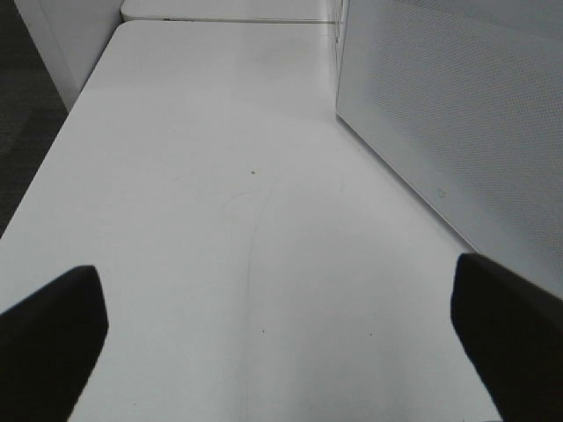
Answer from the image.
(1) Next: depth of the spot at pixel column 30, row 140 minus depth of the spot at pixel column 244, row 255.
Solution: Approximately 1.06 m.
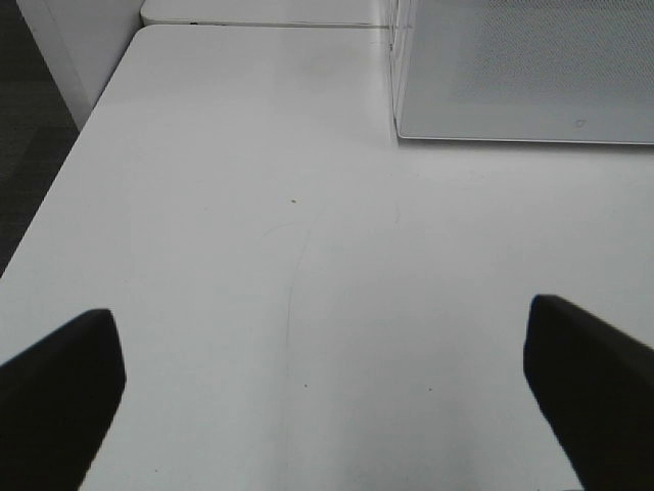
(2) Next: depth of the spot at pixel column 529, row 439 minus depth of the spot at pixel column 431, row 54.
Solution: Approximately -0.10 m.
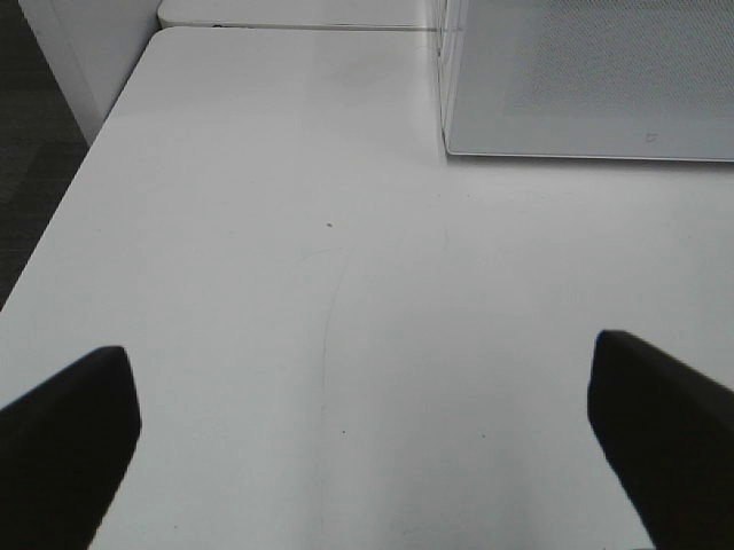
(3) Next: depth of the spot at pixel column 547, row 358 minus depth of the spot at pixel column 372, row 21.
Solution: Approximately -0.31 m.
